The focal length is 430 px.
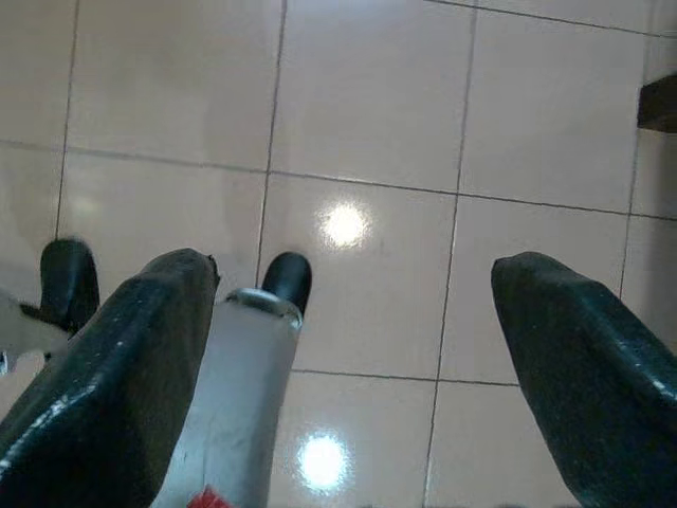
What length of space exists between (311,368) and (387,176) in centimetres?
31.0

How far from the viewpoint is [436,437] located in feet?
2.195

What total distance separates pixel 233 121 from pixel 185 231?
173mm

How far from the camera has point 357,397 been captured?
659 mm

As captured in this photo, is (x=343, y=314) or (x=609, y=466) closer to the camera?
(x=609, y=466)

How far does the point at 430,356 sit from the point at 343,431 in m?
0.176

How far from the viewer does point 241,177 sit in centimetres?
62.7

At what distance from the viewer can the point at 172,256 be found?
0.089 metres

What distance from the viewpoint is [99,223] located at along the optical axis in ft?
2.015

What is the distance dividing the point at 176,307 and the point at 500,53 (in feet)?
2.299

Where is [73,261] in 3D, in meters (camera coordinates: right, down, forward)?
(-0.378, 0.020, 0.613)

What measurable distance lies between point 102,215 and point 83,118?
13.9 cm

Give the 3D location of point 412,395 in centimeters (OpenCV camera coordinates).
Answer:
(11.3, 22.7, 66.3)

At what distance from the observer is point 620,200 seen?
2.206 ft

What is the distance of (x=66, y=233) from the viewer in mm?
611

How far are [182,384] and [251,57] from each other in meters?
0.624

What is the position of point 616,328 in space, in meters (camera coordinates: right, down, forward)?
(0.041, 0.012, 0.063)

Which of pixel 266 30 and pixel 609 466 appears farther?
pixel 266 30

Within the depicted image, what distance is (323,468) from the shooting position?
65.5cm

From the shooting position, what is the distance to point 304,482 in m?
0.654
